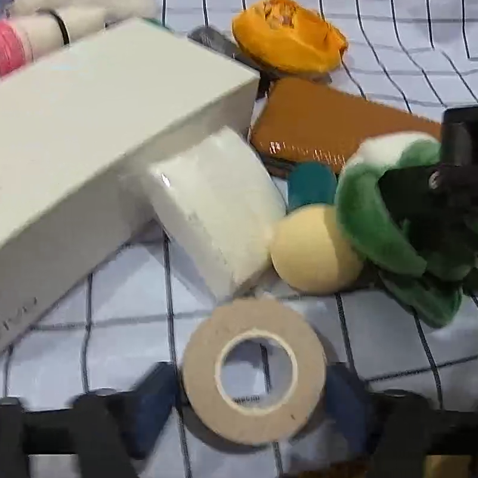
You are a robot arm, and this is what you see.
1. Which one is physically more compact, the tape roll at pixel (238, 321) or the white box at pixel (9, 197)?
tape roll
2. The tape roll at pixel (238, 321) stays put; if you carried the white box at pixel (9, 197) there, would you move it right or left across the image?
right
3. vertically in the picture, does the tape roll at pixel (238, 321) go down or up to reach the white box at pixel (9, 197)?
up
